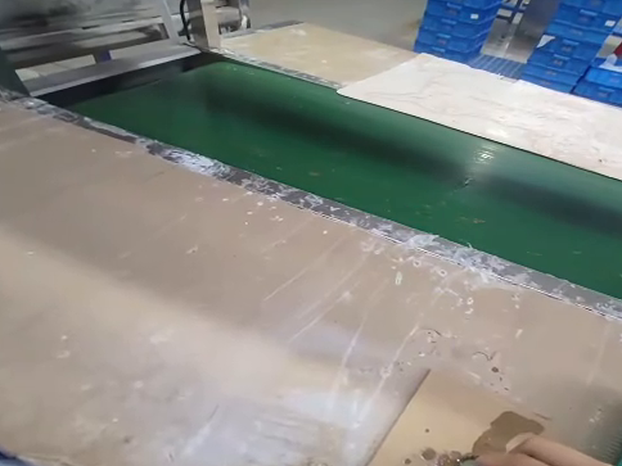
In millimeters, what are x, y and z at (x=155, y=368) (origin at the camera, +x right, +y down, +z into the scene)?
(-130, 153, 344)

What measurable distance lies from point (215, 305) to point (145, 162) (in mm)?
311

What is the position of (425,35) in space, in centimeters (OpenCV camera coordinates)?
(74.9, -163.0, 279.5)

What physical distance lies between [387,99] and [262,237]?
0.53m

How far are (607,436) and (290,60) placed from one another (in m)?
1.01

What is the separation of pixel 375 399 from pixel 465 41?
10.748 ft

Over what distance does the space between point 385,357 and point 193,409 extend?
169mm

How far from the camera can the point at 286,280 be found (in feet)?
1.39

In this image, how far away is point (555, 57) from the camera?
262.8 centimetres

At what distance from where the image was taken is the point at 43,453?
0.937ft

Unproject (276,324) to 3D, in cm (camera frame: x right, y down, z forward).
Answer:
(-3.2, 11.6, 38.0)

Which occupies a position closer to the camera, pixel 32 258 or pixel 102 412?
pixel 102 412

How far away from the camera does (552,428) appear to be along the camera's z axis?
0.30 m

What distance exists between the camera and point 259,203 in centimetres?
53.2

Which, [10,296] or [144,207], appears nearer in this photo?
[10,296]

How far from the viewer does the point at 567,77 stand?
2689mm

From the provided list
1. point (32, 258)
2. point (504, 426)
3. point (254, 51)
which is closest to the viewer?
point (504, 426)

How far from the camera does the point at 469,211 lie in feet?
1.81

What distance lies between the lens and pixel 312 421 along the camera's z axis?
302 millimetres

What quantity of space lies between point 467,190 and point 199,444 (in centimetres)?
52.7

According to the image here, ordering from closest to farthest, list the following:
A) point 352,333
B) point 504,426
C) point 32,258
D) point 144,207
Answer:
point 504,426
point 352,333
point 32,258
point 144,207

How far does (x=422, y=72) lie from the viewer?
3.238ft
